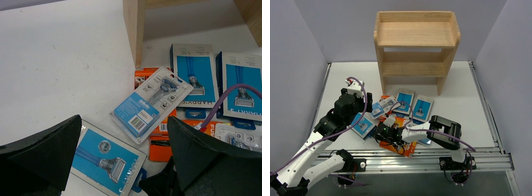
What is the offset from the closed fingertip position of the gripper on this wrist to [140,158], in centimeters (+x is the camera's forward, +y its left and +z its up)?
(20.6, -2.8, -11.3)

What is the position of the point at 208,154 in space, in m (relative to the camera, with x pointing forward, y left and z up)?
(0.071, -0.035, -0.024)

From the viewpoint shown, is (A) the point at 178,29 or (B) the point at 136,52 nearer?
(B) the point at 136,52

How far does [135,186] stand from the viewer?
0.35 metres

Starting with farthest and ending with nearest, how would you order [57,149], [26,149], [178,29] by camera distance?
1. [178,29]
2. [57,149]
3. [26,149]

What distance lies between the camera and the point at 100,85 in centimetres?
45.2

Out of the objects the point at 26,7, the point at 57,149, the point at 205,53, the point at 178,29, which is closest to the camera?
the point at 57,149

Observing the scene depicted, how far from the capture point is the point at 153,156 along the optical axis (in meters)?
0.36

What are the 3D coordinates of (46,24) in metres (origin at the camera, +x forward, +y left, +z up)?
(0.527, 0.276, 0.252)

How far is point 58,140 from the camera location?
10.2cm

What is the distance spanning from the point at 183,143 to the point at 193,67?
14.48 inches

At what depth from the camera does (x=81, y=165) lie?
35.6 centimetres

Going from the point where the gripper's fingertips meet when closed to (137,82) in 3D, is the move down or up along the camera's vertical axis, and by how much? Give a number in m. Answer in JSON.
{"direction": "up", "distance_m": 0.064}

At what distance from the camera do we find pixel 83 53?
19.20 inches

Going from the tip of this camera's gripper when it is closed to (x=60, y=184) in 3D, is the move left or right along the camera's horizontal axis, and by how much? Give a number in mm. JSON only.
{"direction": "left", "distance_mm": 41}

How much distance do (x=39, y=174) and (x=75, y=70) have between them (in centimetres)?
42.2

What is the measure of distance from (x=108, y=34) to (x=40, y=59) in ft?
0.73

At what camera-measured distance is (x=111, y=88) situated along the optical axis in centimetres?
44.9

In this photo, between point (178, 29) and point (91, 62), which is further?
point (178, 29)

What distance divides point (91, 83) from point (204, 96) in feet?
0.99

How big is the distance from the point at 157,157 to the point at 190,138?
294mm

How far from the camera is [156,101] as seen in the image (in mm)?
380

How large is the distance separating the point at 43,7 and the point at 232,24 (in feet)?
2.08

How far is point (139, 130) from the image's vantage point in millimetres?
342

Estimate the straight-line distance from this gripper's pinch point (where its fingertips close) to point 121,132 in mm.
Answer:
267

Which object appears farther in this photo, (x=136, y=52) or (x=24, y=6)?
(x=24, y=6)

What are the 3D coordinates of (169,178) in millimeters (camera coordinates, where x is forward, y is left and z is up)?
(284, -70, -140)
